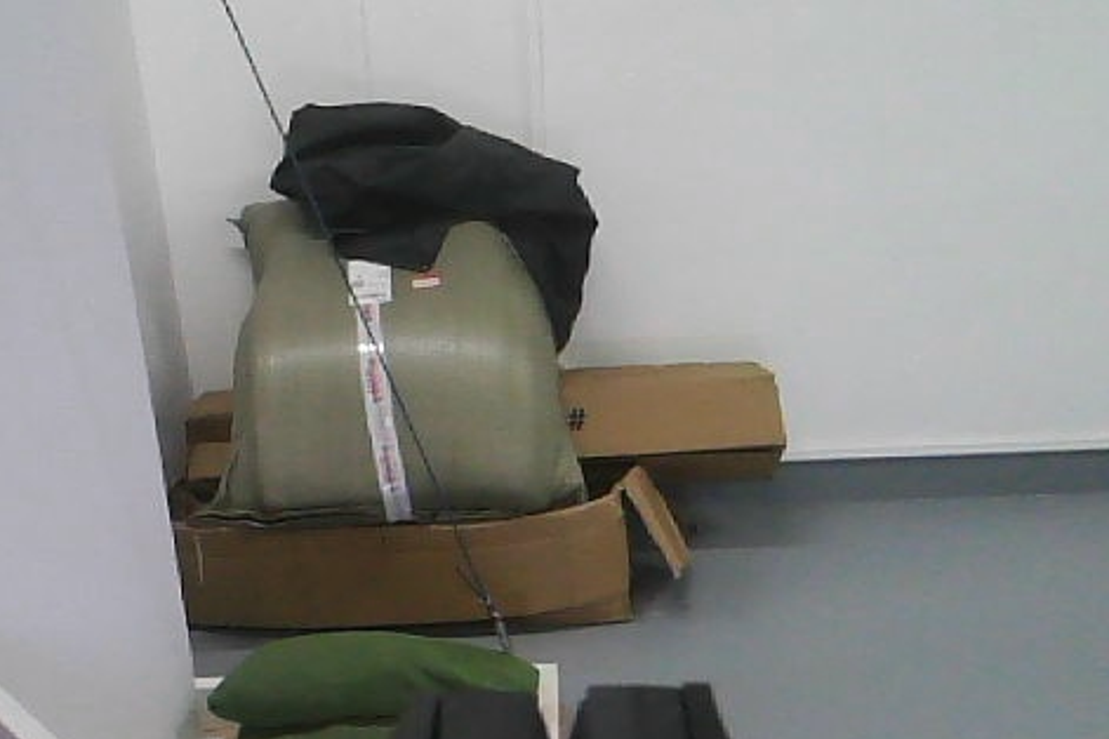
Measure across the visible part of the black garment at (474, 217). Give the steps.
Actual size ≈ 59.7 cm
Opposite edges: (289, 137), (587, 266)
Apparent size = √((587 − 289)² + (266 − 137)²) = 325 px
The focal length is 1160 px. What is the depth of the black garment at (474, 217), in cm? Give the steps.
Depth = focal length × actual size ÷ apparent size = 1160 × 59.7 ÷ 325 = 213.1 cm
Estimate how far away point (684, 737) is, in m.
0.109
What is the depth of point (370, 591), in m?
2.087
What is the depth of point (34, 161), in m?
1.251
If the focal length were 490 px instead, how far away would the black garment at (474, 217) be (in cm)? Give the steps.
Depth = focal length × actual size ÷ apparent size = 490 × 59.7 ÷ 325 = 90.0 cm
